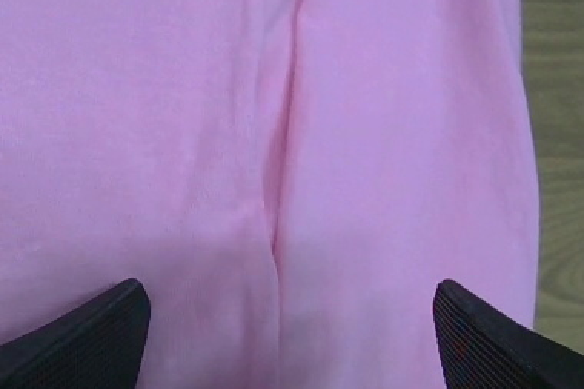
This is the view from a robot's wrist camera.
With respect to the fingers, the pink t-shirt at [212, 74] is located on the left.
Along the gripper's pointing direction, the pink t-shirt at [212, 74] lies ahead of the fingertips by 53 mm.
